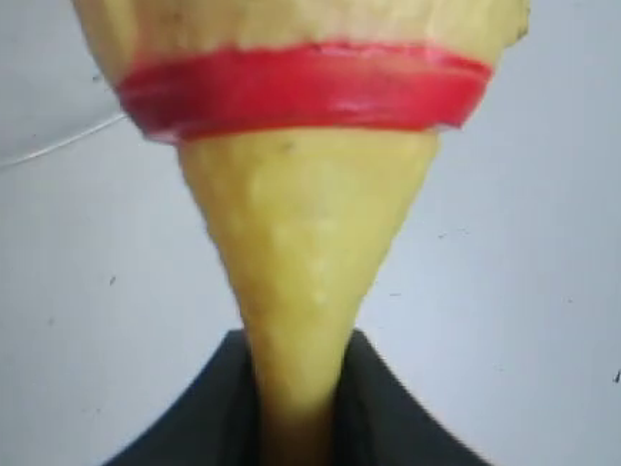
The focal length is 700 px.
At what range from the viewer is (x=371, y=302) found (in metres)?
0.332

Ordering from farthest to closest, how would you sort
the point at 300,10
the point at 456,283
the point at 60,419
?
the point at 456,283
the point at 60,419
the point at 300,10

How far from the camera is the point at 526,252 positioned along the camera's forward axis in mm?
358

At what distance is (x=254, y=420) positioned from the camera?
100 mm

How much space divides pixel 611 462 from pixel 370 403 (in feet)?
1.016

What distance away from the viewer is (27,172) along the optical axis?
299mm

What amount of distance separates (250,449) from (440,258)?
0.861 ft

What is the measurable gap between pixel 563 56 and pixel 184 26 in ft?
1.115

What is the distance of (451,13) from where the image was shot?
3.65 inches

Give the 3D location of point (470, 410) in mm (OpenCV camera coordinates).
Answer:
(75, 84, 337)

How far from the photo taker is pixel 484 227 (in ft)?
1.162

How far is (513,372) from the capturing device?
0.346 m

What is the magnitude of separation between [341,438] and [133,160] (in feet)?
0.786

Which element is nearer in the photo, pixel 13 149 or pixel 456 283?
pixel 13 149

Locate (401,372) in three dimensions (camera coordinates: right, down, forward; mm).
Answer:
(42, 65, 331)

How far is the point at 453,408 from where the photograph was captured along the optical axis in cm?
33.5

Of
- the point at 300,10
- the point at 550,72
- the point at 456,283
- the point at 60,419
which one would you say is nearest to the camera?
the point at 300,10

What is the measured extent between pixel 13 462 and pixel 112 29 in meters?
0.241

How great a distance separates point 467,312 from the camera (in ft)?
1.131

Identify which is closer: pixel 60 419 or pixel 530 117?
pixel 60 419

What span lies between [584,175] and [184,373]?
0.751 feet

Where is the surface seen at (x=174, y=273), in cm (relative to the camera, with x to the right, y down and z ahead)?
(-6.0, 1.8, 30.9)
